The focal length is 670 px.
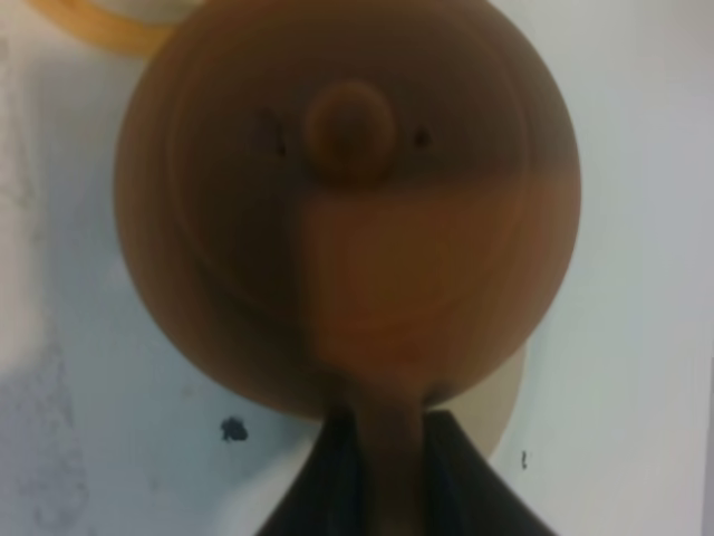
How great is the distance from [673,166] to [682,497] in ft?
0.755

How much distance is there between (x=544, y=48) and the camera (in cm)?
28.6

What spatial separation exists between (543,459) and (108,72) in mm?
266

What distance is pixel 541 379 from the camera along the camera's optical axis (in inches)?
12.65

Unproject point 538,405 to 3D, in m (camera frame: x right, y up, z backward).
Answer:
(0.087, -0.064, -0.322)

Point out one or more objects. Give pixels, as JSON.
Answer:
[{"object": "beige coaster", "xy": [504, 404]}, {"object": "brown teapot", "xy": [345, 200]}]

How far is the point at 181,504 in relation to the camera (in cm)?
20.1

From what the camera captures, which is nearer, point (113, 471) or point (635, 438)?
point (113, 471)

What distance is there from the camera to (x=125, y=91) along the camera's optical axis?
173 mm

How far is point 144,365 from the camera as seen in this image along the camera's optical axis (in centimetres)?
18.7

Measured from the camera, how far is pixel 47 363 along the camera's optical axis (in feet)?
0.556

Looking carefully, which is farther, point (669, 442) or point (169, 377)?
point (669, 442)

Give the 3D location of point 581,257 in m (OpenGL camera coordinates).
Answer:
(0.111, 0.007, -0.330)

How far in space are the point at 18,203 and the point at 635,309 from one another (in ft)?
1.050

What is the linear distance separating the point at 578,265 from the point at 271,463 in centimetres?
18.6

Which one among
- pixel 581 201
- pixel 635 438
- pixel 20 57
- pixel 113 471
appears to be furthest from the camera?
pixel 635 438

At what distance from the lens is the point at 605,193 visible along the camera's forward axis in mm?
337

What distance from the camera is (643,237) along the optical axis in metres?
0.369
